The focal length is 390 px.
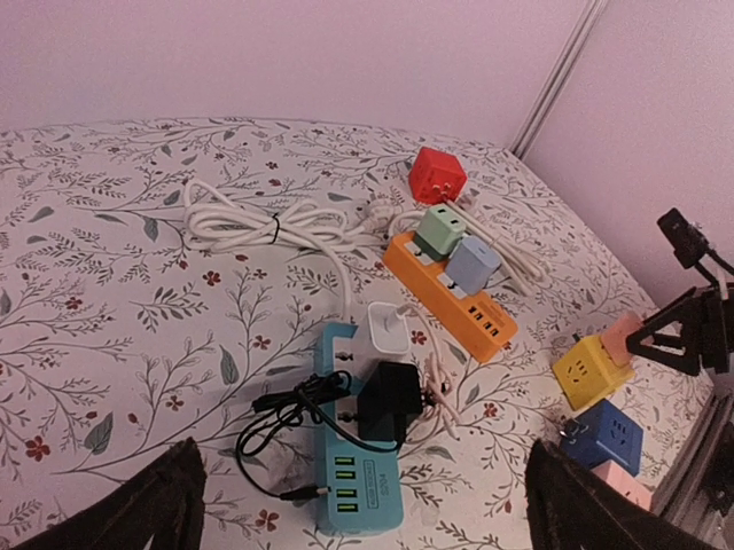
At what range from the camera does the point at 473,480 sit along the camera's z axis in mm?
271

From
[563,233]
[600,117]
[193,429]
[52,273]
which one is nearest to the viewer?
[193,429]

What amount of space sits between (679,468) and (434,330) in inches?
14.95

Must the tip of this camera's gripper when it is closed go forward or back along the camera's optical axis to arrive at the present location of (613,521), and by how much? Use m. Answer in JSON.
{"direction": "back", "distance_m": 0.041}

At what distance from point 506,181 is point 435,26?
318 millimetres

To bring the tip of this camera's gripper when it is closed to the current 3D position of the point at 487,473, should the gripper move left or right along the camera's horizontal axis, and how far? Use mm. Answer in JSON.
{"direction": "right", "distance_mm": 101}

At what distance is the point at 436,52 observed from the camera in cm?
60.8

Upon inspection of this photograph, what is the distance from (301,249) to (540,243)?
1.286 ft

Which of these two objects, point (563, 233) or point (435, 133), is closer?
point (563, 233)

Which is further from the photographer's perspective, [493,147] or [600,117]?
[493,147]

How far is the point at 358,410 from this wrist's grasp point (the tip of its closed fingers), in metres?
0.167

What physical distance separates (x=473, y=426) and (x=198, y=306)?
0.255 meters

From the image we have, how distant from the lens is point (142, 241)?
334mm

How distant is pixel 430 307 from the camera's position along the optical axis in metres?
0.389

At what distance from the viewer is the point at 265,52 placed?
0.495 meters

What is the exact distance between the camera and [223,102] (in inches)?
20.82

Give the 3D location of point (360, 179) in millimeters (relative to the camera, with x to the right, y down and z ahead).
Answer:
(-4, -126, 532)

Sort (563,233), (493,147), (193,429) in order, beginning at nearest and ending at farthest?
(193,429) → (563,233) → (493,147)

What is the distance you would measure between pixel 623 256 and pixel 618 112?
0.300 m

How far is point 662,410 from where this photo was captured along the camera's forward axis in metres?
0.395

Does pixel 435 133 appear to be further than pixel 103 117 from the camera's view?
Yes

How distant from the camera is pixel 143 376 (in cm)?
24.9

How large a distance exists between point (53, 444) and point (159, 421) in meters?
0.082

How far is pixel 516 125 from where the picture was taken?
0.838 meters

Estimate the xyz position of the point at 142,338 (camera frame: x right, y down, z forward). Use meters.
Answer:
(-0.172, 0.053, 0.269)

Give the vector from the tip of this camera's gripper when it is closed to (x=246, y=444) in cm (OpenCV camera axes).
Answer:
(-7.7, 6.1, 13.6)

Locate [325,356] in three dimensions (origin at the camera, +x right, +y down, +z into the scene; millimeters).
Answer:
(-28, 63, 281)
